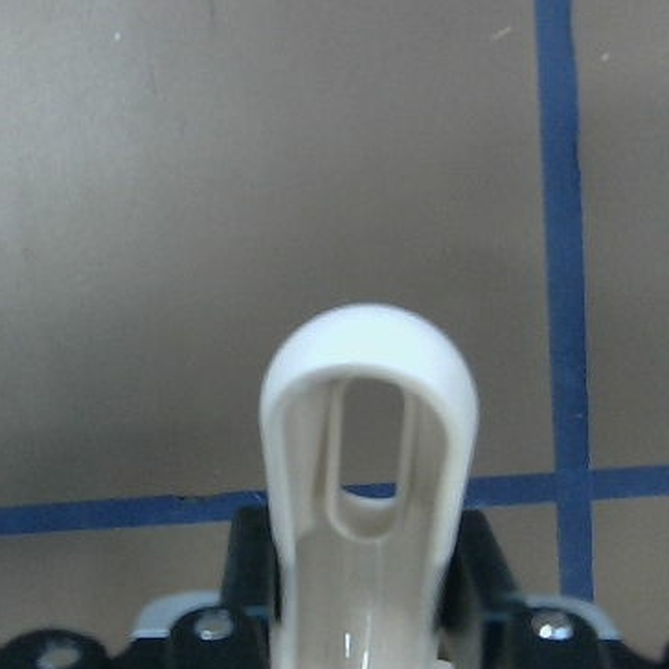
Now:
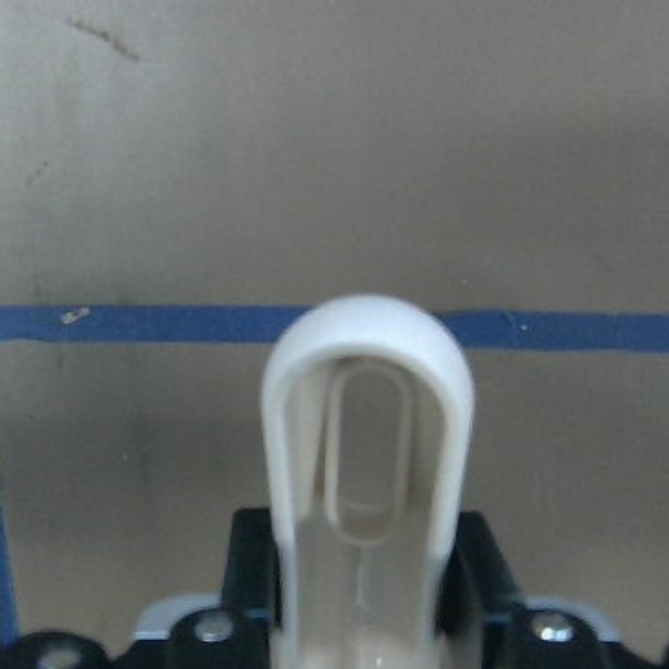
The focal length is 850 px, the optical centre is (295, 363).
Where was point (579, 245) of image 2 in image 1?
hidden
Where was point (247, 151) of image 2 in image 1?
[36, 389]
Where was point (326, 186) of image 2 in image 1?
[100, 410]
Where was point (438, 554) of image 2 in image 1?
moved
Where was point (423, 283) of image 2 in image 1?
[187, 476]
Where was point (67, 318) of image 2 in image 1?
out of view
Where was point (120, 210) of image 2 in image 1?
out of view
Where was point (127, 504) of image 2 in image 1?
out of view
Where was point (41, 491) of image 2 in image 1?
out of view
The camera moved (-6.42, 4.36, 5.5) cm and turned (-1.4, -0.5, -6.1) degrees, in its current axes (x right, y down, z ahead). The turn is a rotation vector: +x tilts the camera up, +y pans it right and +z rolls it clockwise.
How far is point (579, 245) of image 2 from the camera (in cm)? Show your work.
In image 1: hidden, so can't triangulate
Depth by eye: about 19.6 cm
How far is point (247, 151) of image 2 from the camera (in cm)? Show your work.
In image 1: (36, 389)
Lens distortion: small
Corrected for the turn = (36, 389) rotated by (1.4, 0.5, 6.1) degrees = (44, 341)
Shift in x = 44 - 247 = -203 px
Pixels from centre = 44 - 295 = -251 px
Depth = (focal length * move right - pixels from centre * move ahead) / shift = (850 * (-6.42) - (-251) * 5.5) / (-203) = (-5457 - (-1380.5)) / (-203) = -4076.5 / (-203) = 20.1 cm
